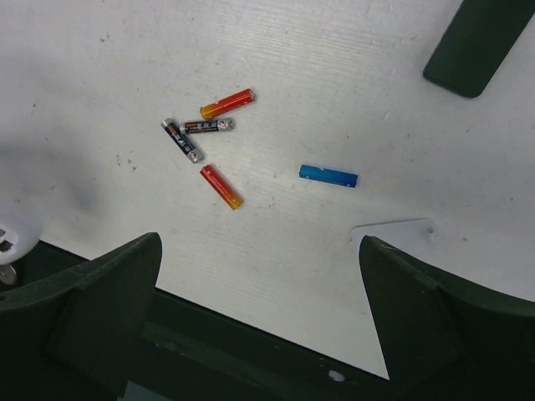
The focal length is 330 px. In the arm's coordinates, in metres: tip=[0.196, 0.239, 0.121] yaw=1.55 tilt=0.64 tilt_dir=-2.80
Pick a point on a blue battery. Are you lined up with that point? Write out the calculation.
Blue battery: pixel (343, 179)
Spot straight below the gripper: (300, 182)
Gap right in the picture ≈ 0.033 m
Gap up in the picture ≈ 0.007 m
Picture right, in the arm's axes = (cos(yaw), sin(yaw)) = (cos(1.55), sin(1.55)) = (0.021, 1.000)
Picture up, in the arm's axes = (-sin(yaw), cos(yaw)) = (-1.000, 0.021)
Move = gap right × picture right + gap up × picture up = 0.033 × (0.021, 1.000) + 0.007 × (-1.000, 0.021) = (-0.006, 0.033) m
New position = tip + move = (0.196, 0.239) + (-0.006, 0.033) = (0.190, 0.272) m
Length of the move = √((-0.006)² + 0.033²) = 0.034 m
Lined up (within 0.02 m)? 0.034 ≥ 0.02, so no
